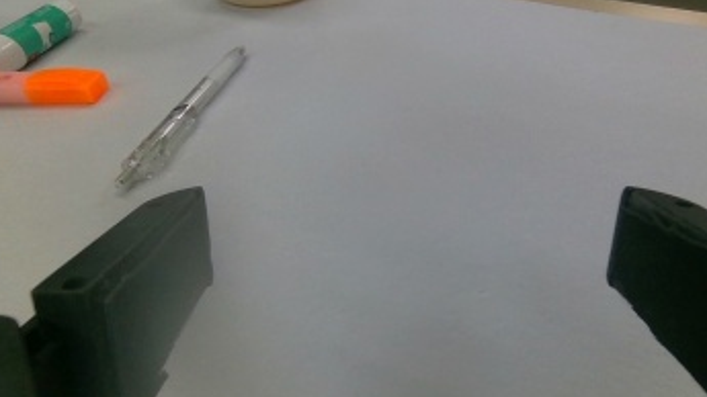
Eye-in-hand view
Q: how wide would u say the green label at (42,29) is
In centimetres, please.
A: 2.7 centimetres
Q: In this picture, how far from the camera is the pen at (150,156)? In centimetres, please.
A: 21.8 centimetres
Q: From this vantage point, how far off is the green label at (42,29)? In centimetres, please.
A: 32.3 centimetres
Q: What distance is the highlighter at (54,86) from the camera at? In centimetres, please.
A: 26.5 centimetres
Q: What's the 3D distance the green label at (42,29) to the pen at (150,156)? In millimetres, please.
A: 195 millimetres
